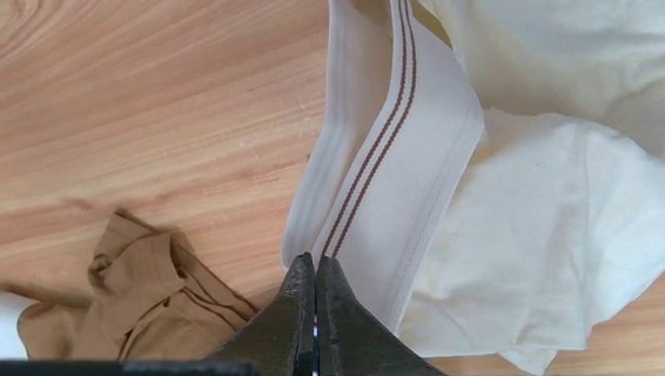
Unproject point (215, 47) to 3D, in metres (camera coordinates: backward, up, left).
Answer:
(-0.251, 0.069, 0.058)

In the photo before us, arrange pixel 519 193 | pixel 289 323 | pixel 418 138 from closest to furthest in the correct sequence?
pixel 289 323
pixel 418 138
pixel 519 193

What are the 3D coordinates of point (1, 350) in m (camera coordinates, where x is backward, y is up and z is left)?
(-0.329, -0.109, 0.222)

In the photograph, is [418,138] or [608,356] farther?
[608,356]

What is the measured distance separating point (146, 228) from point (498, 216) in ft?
0.679

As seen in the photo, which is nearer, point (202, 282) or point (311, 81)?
point (311, 81)

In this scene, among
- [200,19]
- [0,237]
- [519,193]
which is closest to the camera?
[519,193]

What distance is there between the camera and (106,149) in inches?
11.30

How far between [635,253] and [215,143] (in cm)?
20.2

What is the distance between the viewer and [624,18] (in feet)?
0.658

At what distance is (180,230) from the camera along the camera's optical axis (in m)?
0.300

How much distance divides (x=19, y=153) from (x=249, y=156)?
0.483 feet

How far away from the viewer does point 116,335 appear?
30.2cm

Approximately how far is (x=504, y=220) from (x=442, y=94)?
71 mm

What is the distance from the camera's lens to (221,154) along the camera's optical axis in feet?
0.899

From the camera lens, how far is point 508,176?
19.0 centimetres

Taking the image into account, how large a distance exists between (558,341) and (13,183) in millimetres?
318

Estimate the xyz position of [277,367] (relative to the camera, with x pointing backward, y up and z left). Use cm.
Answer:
(-7.3, -2.6, 0.8)

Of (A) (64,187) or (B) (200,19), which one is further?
(A) (64,187)

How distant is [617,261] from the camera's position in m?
0.205

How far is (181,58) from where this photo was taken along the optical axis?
25.6cm

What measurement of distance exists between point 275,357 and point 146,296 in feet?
0.793

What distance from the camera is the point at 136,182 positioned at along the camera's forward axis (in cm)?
29.2
